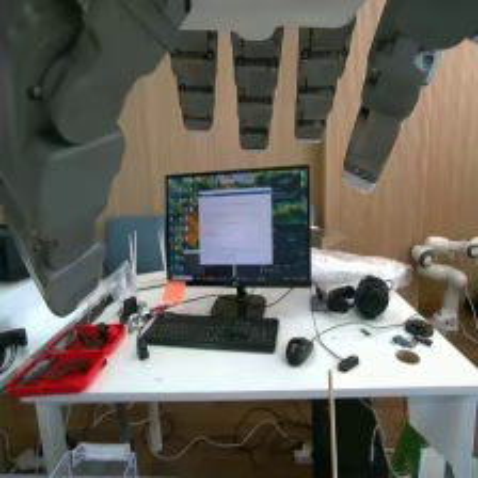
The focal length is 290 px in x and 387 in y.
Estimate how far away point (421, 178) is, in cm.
248.2
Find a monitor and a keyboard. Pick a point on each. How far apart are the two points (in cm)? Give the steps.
Monitor: pixel (242, 229), depth ≈ 106.2 cm
Keyboard: pixel (167, 329), depth ≈ 97.8 cm
Gap in the image plane ≈ 35.7 cm
Depth gap = 106.2 − 97.8 = 8.4 cm
Distance = √(gap in the image plane² + depth gap²) = √(35.7² + 8.4²) = 36.7 cm
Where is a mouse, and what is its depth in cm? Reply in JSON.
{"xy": [299, 348], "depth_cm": 80.9}
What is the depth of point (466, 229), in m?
2.546
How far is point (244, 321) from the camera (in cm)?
99.3
